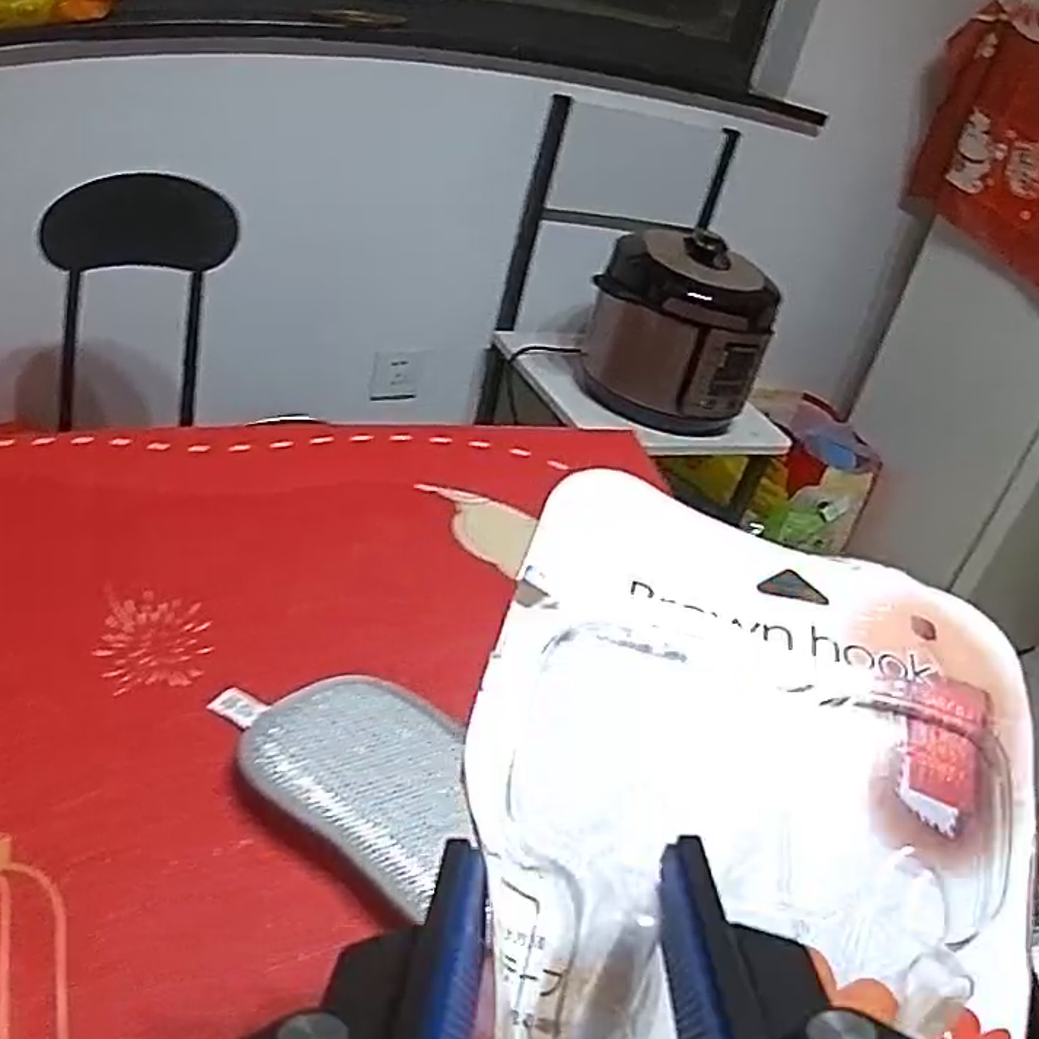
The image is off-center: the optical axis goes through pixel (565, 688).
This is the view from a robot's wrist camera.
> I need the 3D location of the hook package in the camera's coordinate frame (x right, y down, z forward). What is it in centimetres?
(4.4, 1.2, 15.1)
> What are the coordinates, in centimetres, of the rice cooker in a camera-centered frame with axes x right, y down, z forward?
(15.3, -45.1, 119.7)
